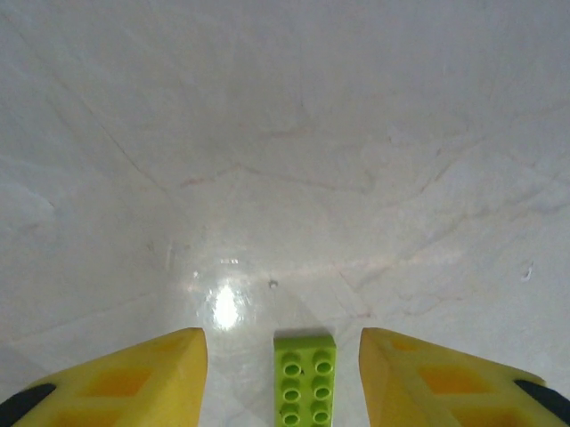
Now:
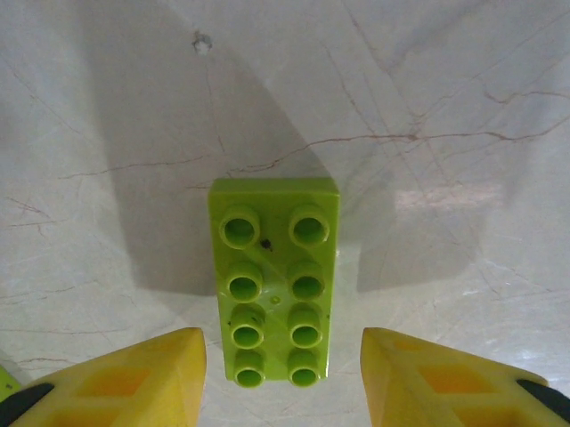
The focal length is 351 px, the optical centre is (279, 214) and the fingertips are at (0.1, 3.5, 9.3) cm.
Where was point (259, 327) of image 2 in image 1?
[298, 414]
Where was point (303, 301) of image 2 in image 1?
[320, 399]
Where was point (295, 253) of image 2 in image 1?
[315, 375]
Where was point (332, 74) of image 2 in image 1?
[331, 293]
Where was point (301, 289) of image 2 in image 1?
[319, 394]
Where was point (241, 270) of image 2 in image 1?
[289, 385]
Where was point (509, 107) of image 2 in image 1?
[410, 301]
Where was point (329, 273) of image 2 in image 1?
[332, 384]
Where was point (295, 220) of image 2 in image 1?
[317, 362]
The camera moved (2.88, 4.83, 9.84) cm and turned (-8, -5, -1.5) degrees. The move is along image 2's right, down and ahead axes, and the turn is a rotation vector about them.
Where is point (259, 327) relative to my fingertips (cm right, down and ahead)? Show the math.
In image 1: (298, 414)
Lens distortion: small
Corrected for the turn = (298, 414) rotated by (8, 5, 1.5) degrees = (322, 355)
Shift in x = 322 - 259 = 63 px
Pixels from centre = 322 - 279 = 43 px
Depth = (focal length × move right - pixels from centre × move ahead) / shift = (351 × 2.88 - 43 × 9.84) / 63 = (1010.88 - 423.12) / 63 = 587.76 / 63 = 9.3 cm
Right of the camera = (x - centre x) × depth / focal length = (259 - 279) × 9.3 / 351 = -0.5 cm
Down from the camera = (y - centre y) × depth / focal length = (327 - 214) × 9.3 / 351 = 3.0 cm
From the fingertips = (right, down, depth) - fingertips = (-0.5, 3.0, 9.3) - (0.1, 3.5, 9.3) = (-0.6, -0.5, 0.0) cm
Between the fingers? yes
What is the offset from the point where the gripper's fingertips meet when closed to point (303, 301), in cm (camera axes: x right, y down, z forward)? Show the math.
In image 1: (320, 399)
Lens distortion: too large to triangulate
Depth ≈ 8.8 cm
Right of the camera = (x - centre x) × depth / focal length = (303 - 279) × 8.8 / 351 = 0.6 cm
Down from the camera = (y - centre y) × depth / focal length = (301 - 214) × 8.8 / 351 = 2.2 cm
From the fingertips = (right, down, depth) - fingertips = (0.6, 2.2, 8.8) - (0.1, 3.5, 9.3) = (0.5, -1.3, -0.5) cm
Between the fingers? maybe
